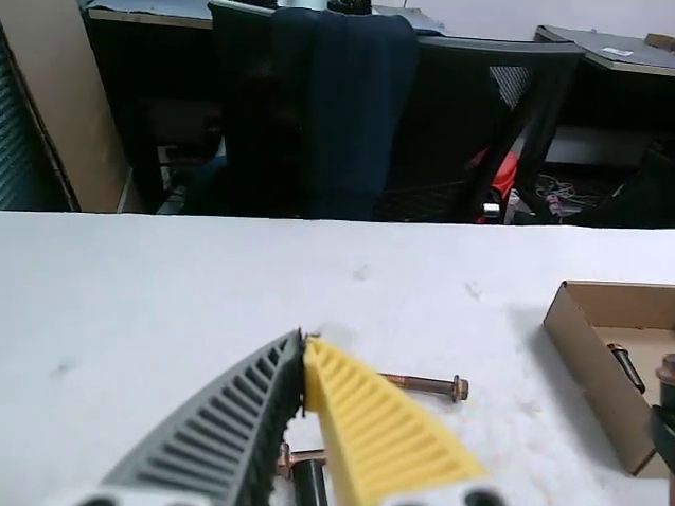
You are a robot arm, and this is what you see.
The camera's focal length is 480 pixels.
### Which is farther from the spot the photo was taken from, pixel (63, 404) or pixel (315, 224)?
pixel (315, 224)

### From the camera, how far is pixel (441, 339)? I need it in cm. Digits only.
38.5

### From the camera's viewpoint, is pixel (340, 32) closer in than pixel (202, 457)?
No

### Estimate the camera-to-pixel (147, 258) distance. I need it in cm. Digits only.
44.3

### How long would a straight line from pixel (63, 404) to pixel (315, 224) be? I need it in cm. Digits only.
27.8

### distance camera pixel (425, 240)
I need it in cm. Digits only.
49.5

